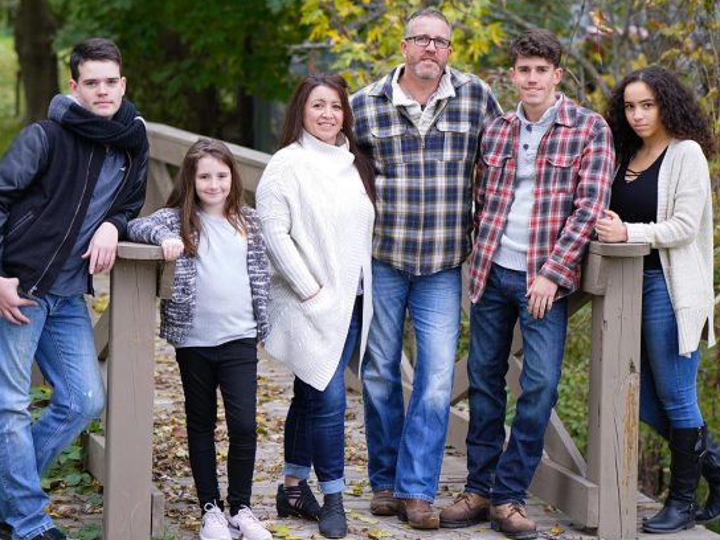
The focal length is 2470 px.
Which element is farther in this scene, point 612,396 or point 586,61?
point 586,61

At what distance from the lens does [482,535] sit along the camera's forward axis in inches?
327

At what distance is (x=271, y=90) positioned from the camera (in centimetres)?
2295

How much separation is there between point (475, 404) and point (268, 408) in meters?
2.89

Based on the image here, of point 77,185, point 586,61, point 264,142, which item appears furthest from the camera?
point 264,142

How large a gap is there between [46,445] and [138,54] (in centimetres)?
1676

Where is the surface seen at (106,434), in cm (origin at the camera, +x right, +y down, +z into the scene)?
(-80, 52, 780)

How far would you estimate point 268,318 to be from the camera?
8.02 meters

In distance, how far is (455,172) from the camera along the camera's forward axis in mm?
8179

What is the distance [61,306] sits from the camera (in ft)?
25.4

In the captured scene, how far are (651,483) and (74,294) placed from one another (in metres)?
5.78

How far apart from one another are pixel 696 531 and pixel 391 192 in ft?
5.28

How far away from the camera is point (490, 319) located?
8.28 m

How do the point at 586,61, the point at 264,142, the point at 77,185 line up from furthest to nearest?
the point at 264,142, the point at 586,61, the point at 77,185

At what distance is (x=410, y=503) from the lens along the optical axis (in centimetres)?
834

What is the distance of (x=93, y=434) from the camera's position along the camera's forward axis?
29.8 ft

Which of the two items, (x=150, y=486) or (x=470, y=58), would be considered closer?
(x=150, y=486)

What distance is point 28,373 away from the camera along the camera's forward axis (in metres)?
7.69

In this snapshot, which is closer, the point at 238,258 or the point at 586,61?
the point at 238,258

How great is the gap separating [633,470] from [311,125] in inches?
62.2

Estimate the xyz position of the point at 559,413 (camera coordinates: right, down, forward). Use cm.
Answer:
(110, 79, 1359)

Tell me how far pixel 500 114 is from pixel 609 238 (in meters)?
0.66

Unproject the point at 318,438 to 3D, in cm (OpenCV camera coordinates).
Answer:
(-14, 56, 817)
